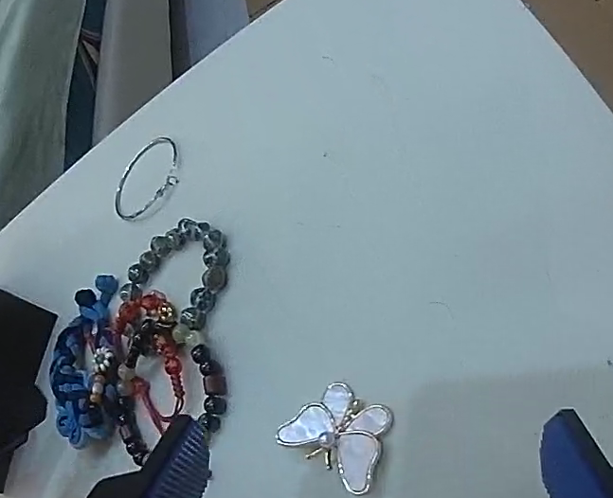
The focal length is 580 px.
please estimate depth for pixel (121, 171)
0.340 metres
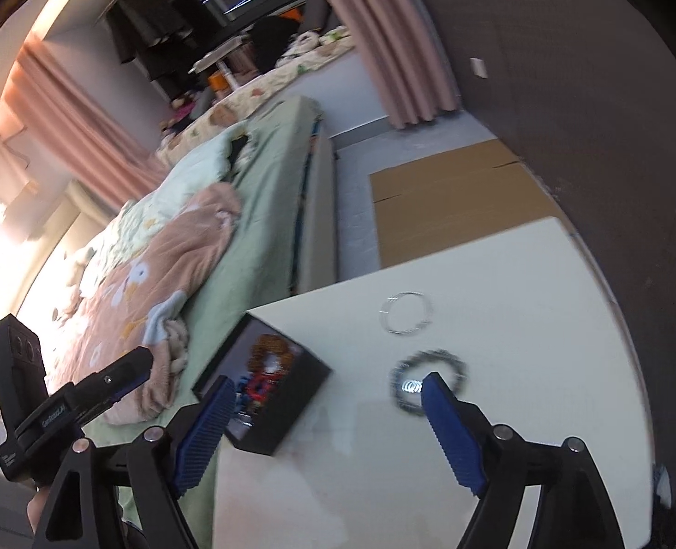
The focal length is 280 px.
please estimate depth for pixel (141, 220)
0.968 metres
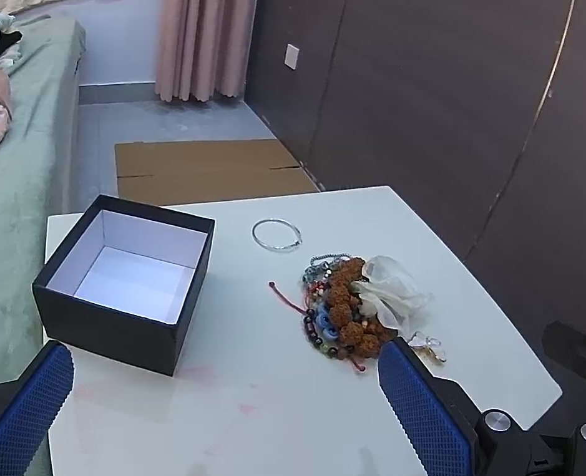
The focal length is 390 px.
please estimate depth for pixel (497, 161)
0.736 metres
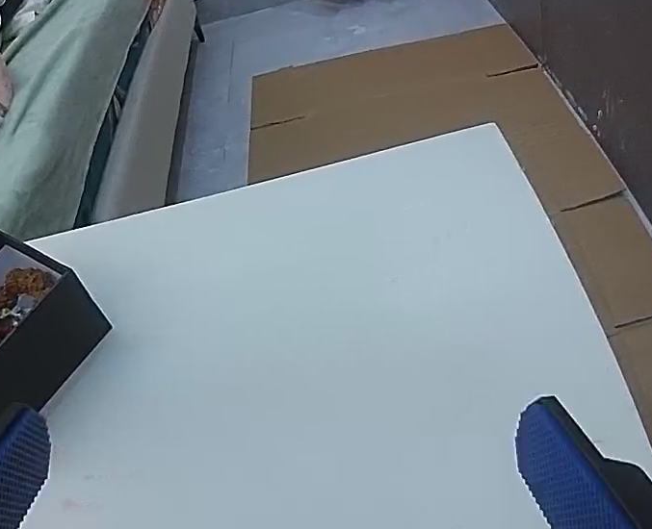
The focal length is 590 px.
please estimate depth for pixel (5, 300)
0.390 metres
